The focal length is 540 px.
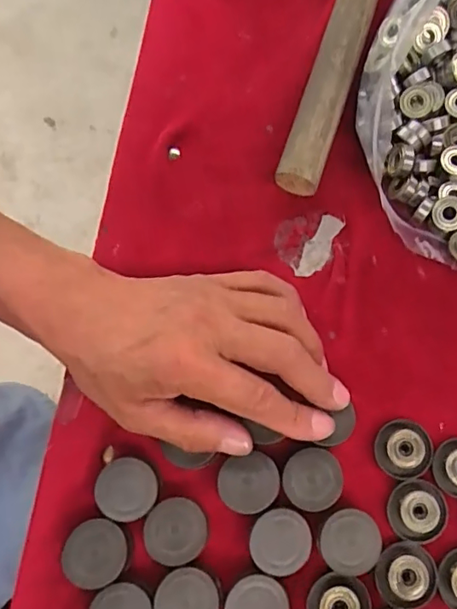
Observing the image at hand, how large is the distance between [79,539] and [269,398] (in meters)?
0.125

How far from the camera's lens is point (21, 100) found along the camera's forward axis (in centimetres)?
128.9

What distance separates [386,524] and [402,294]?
0.446 feet

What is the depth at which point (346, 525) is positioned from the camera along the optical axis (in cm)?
28.2

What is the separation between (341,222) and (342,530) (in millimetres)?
187

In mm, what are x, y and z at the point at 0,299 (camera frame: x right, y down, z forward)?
(-119, -3, 305)

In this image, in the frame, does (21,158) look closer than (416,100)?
No

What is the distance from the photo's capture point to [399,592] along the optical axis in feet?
0.909

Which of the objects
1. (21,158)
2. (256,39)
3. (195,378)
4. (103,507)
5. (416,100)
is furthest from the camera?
(21,158)

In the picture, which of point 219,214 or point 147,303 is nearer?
point 147,303

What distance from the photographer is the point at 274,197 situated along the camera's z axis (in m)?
0.356

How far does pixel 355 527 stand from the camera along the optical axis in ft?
0.923

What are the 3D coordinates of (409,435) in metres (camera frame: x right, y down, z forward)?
(0.103, 0.075, 0.297)

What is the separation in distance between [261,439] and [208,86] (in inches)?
9.40

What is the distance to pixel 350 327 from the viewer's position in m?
0.330

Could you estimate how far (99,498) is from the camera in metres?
0.301

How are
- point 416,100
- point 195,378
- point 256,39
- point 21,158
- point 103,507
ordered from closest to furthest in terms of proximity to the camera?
1. point 195,378
2. point 103,507
3. point 416,100
4. point 256,39
5. point 21,158

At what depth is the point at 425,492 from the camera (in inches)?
11.31

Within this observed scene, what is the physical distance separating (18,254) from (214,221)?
4.59 inches

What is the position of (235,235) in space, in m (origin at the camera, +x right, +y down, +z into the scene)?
(0.006, -0.044, 0.350)

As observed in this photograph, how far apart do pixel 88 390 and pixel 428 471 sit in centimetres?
19.5

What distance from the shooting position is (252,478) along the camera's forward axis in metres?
0.294

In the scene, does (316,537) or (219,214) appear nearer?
(316,537)
